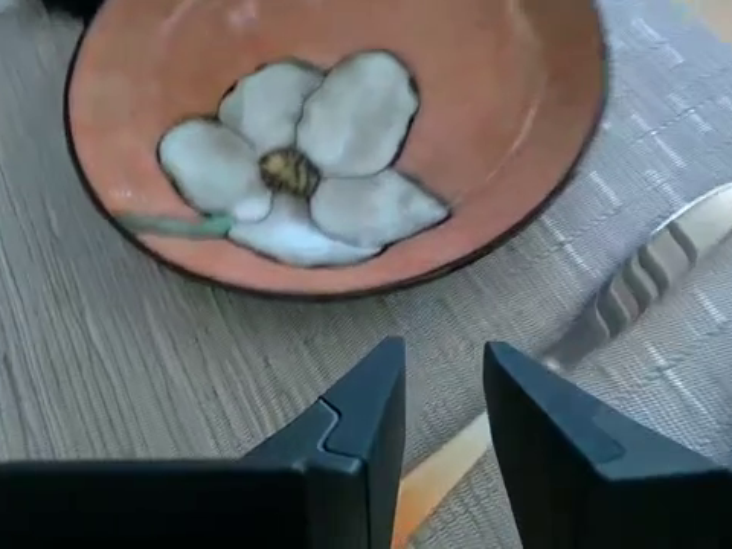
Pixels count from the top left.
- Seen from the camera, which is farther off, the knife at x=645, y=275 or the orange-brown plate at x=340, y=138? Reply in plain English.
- My answer is the orange-brown plate.
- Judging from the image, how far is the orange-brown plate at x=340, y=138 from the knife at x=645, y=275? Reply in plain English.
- Estimated: 5.1 inches.
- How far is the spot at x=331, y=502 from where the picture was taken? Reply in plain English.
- Close to 1.5 inches.
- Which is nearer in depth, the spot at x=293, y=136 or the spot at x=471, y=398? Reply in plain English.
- The spot at x=471, y=398, by the look of it.
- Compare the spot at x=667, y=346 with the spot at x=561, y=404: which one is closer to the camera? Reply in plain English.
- The spot at x=561, y=404 is closest.
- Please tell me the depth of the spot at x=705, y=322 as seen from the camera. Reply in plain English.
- Looks like 6.5 inches.
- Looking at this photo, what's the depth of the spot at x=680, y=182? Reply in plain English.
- It's 7.4 inches away.
